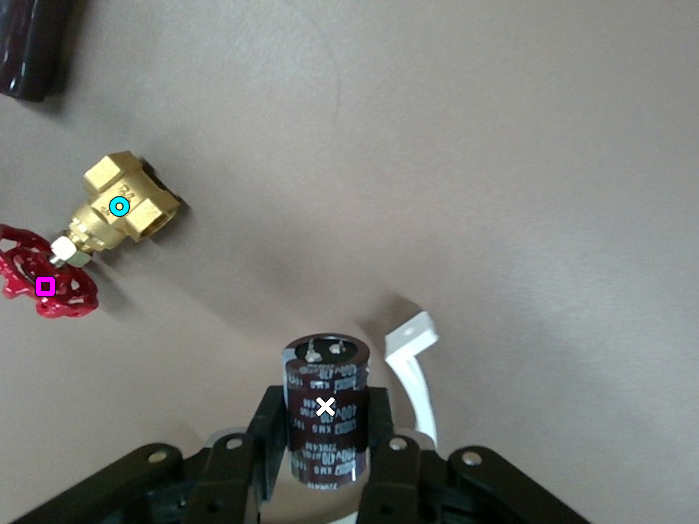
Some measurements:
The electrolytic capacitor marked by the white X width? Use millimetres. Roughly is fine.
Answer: About 28mm.
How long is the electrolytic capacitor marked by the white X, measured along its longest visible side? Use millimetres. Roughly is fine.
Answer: About 54mm.
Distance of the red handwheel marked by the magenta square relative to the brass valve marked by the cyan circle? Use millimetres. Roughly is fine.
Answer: About 46mm.
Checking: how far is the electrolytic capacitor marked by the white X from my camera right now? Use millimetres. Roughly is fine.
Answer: About 138mm.
